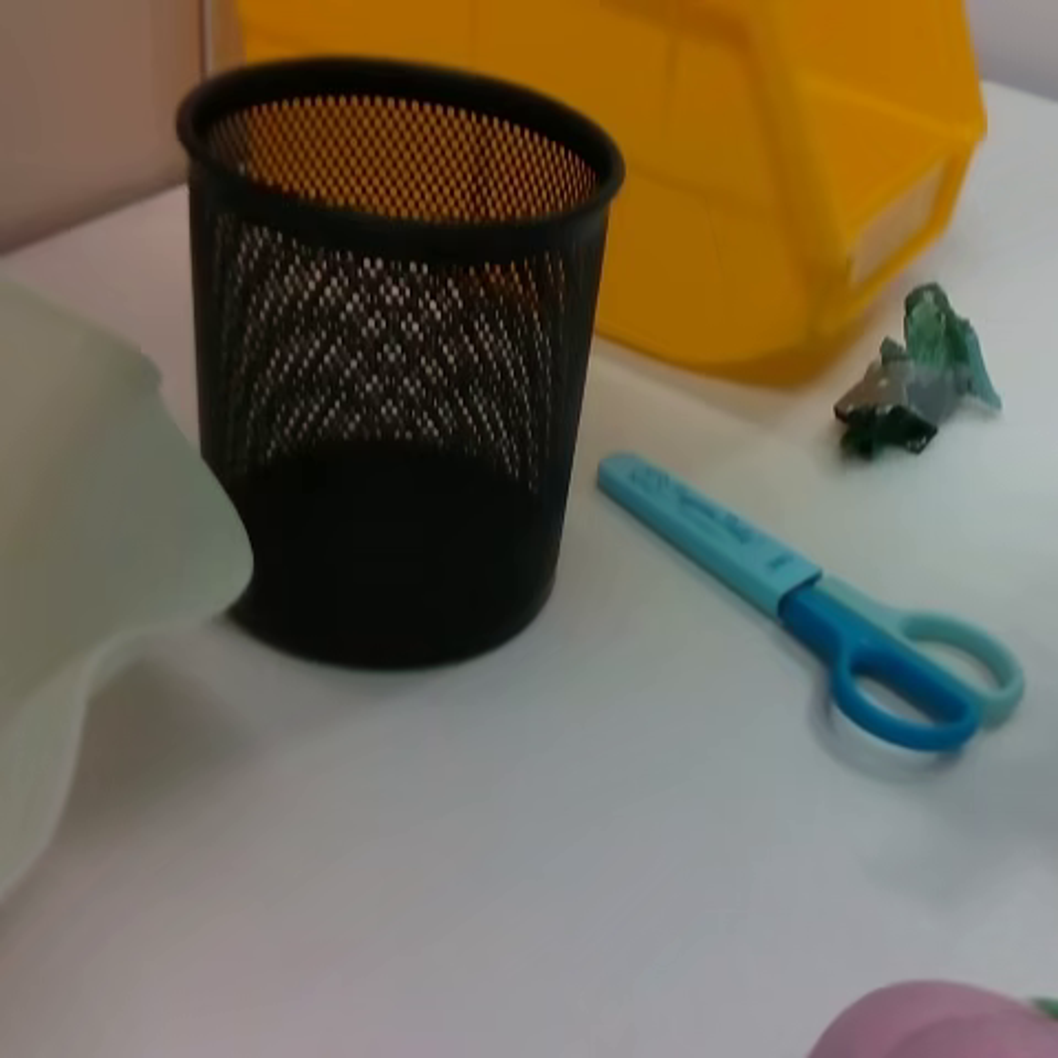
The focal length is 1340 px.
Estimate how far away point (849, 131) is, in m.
0.47
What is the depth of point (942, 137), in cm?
45.3
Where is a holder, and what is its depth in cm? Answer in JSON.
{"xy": [397, 375], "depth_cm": 25.0}
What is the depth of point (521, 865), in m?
0.25
